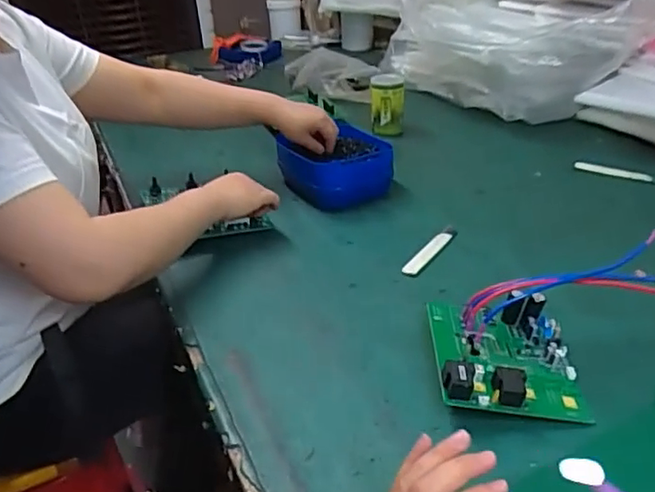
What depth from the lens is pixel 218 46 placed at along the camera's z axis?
190.7 centimetres

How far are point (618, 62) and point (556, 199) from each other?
323 mm

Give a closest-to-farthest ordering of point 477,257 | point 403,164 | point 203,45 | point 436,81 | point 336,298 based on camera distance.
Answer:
point 336,298
point 477,257
point 403,164
point 436,81
point 203,45

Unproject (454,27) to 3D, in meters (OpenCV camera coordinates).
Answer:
(0.285, -0.490, 1.324)

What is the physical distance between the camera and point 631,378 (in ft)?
1.911

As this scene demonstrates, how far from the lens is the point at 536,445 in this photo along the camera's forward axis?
520mm

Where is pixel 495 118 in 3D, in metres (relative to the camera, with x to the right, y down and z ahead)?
(0.345, -0.262, 1.214)

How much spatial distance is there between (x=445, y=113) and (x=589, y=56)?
0.324 meters

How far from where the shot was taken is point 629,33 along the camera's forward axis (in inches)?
40.23

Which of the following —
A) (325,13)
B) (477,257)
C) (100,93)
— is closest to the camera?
(477,257)

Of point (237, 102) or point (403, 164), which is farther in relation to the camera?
point (403, 164)

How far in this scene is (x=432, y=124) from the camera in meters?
1.294

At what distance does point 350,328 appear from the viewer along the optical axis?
68.1cm

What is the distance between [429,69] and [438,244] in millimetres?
701

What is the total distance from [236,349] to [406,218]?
1.186 feet

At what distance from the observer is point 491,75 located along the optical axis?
1.217m

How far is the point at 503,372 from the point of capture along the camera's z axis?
1.812 ft

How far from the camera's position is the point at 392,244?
826 millimetres

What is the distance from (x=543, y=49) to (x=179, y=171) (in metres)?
0.731

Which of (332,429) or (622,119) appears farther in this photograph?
(622,119)

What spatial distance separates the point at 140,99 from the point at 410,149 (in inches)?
19.71

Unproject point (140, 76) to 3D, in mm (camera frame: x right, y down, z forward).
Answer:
(-300, -272, 939)

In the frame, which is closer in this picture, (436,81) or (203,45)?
(436,81)
